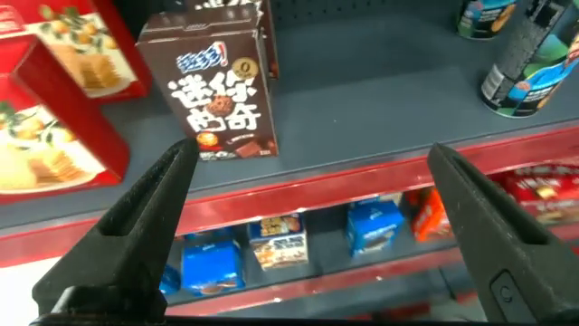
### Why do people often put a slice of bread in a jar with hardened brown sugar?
The sugar takes up moisture from the bread and becomes soft again.

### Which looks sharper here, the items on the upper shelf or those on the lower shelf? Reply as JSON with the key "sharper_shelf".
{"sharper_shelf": "upper"}

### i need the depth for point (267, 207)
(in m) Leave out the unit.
0.315

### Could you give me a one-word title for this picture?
Shelves

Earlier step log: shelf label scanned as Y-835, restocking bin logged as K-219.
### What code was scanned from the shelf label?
The shelf label was scanned as Y-835.

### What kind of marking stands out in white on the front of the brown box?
Large Chinese characters

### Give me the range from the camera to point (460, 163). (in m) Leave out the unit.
0.109

